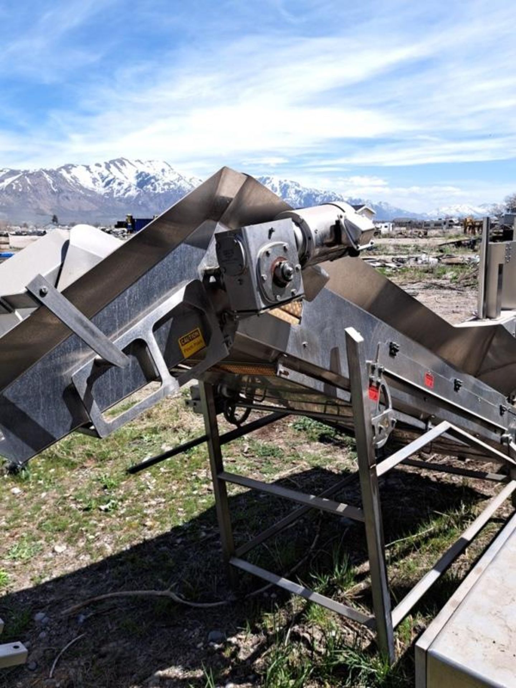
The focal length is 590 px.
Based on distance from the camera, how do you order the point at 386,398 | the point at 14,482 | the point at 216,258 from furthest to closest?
the point at 14,482
the point at 386,398
the point at 216,258

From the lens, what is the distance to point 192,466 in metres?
4.74

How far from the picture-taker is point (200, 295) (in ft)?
5.74

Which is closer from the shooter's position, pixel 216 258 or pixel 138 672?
pixel 216 258

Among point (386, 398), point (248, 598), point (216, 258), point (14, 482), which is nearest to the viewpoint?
point (216, 258)

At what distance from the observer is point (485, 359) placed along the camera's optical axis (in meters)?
3.26

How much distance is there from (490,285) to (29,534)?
11.0 feet

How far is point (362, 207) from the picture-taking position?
2018 millimetres

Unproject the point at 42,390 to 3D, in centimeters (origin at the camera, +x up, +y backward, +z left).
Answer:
(-12, -149, 54)

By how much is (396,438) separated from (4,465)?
313 centimetres

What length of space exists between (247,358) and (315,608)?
1.38 meters

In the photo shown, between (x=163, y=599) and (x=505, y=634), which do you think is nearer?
(x=505, y=634)

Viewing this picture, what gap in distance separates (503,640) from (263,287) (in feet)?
3.53

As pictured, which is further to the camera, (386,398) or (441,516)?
(441,516)

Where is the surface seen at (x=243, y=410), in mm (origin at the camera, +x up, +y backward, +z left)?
(-634, -5703, 143)

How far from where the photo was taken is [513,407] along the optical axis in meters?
3.45

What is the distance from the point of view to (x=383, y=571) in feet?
7.55

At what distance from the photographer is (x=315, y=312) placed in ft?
6.92

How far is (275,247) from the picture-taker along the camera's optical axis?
171 cm

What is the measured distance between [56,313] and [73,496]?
3445 millimetres

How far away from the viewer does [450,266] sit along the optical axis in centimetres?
2036

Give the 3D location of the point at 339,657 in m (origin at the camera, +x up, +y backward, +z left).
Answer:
(-1.31, -2.48, -0.34)

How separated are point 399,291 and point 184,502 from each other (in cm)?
245
